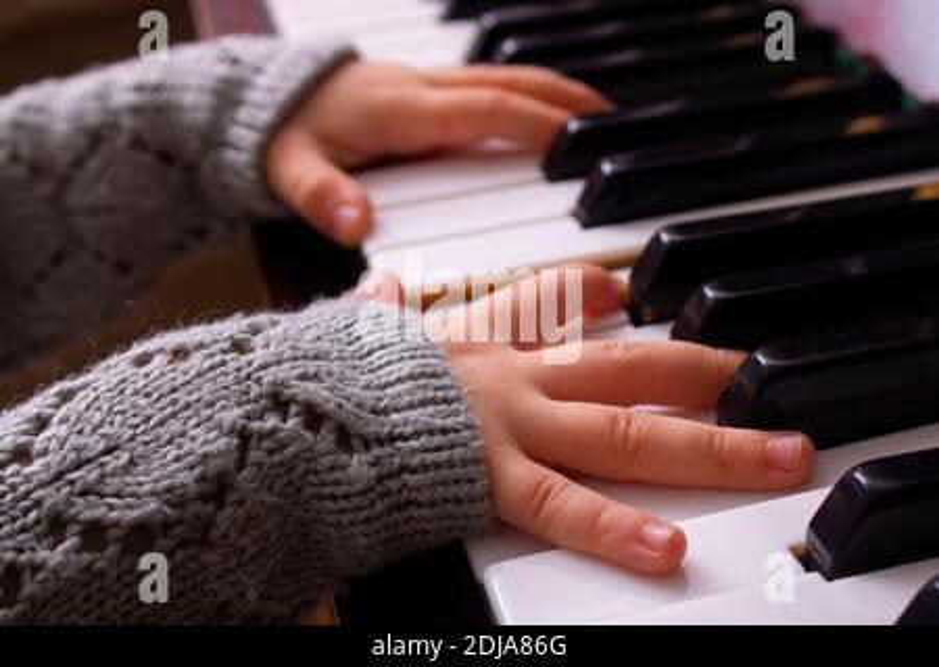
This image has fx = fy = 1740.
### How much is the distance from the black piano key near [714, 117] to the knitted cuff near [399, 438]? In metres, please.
That's roughly 0.13 metres.

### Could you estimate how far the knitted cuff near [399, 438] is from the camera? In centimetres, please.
Around 30 centimetres.

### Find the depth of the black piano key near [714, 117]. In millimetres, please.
Maybe 389 millimetres.

